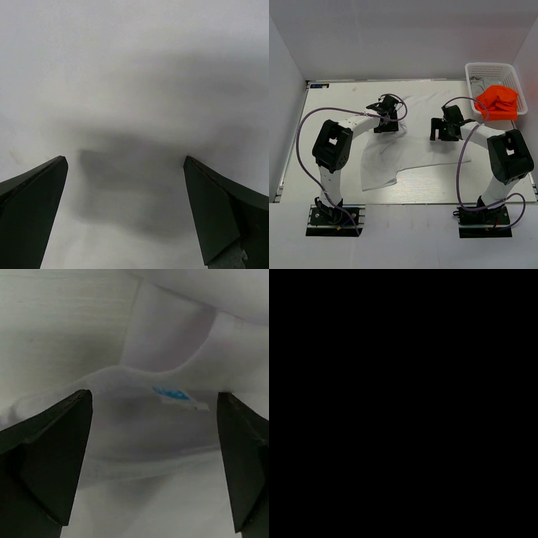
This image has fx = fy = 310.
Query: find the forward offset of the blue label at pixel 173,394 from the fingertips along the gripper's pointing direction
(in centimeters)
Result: about 0.6 cm
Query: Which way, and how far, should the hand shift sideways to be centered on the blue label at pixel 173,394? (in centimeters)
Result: 1.0 cm to the right
